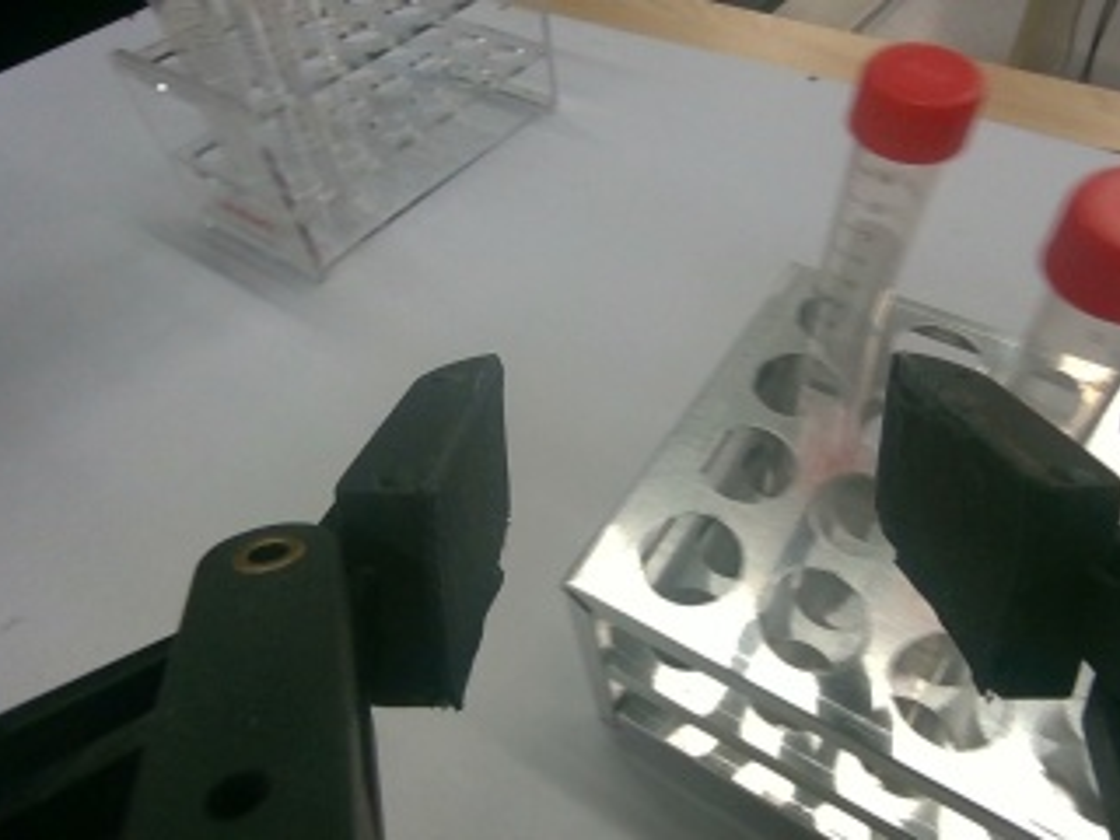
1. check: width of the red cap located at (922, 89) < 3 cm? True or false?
True.
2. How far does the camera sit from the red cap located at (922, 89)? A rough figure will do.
From the viewpoint of this photo, the red cap located at (922, 89) is 12 cm away.
